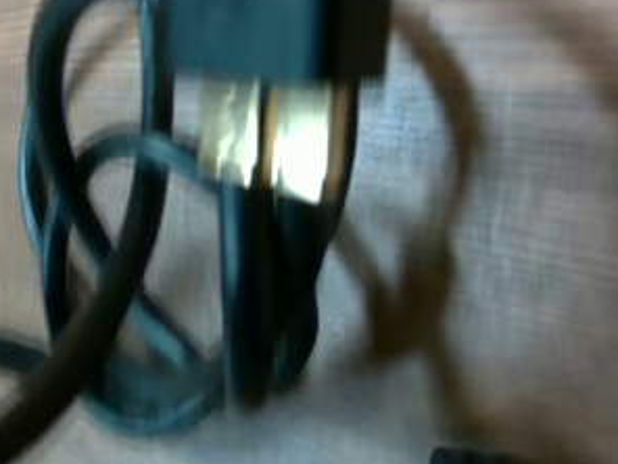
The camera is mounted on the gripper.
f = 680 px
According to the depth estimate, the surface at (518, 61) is 109 mm from the camera.
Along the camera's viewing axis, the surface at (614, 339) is 97 mm out.
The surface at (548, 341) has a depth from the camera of 102 mm.
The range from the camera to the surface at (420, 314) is 112 mm.
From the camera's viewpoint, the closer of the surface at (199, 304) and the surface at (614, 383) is the surface at (614, 383).
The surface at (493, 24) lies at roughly 112 mm from the camera.
